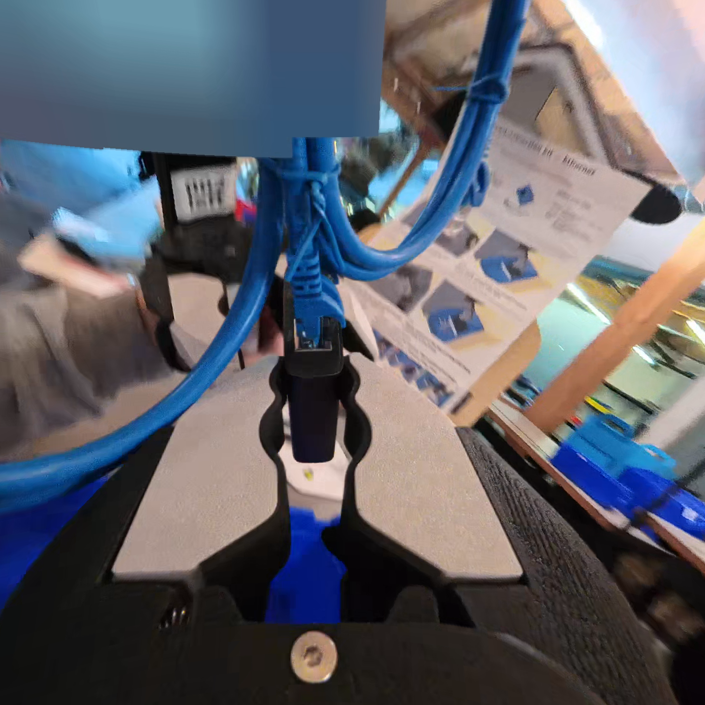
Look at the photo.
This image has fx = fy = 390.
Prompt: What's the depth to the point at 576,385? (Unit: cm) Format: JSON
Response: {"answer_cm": 279}

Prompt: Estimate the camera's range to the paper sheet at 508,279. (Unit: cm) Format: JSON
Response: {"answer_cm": 62}

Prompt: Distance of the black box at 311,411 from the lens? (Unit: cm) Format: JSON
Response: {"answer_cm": 12}

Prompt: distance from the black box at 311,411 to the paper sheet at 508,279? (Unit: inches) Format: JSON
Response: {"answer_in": 22}

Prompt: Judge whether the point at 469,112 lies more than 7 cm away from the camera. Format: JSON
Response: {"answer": true}

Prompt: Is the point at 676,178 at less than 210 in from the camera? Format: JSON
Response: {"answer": true}

